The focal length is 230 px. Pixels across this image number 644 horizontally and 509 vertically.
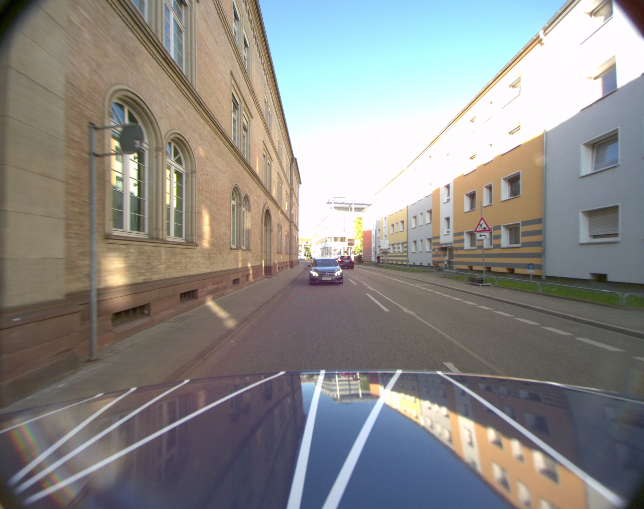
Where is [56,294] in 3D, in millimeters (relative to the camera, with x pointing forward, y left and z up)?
(2794, 3302, -459)

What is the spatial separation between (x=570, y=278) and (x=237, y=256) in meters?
14.3

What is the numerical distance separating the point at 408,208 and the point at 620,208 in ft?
64.0

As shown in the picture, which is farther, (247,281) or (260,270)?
(260,270)

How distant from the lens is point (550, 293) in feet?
28.7

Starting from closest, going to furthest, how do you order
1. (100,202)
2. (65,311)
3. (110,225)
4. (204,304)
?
1. (65,311)
2. (100,202)
3. (110,225)
4. (204,304)

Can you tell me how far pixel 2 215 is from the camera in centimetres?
225

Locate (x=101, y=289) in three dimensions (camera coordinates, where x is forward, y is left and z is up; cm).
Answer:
(369, 362, -52)

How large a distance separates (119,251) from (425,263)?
2346 centimetres

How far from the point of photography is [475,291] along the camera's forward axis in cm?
1041

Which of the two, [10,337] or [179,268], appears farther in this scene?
[179,268]

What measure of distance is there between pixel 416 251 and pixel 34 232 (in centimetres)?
2718

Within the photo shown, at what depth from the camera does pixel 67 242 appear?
124 inches

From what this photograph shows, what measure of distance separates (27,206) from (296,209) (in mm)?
32467

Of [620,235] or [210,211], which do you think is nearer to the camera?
[210,211]

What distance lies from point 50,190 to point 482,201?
734 inches

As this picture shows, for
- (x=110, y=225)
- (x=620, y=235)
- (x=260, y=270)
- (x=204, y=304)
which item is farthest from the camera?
(x=260, y=270)

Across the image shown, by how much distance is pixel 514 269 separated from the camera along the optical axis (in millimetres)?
12554

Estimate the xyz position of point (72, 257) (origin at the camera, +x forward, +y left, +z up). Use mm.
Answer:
(3243, 3593, -9)

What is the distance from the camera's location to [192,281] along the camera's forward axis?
6.33m

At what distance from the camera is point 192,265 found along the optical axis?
6.33 meters

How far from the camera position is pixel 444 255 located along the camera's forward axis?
20.0 m

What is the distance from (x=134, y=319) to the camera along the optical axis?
175 inches
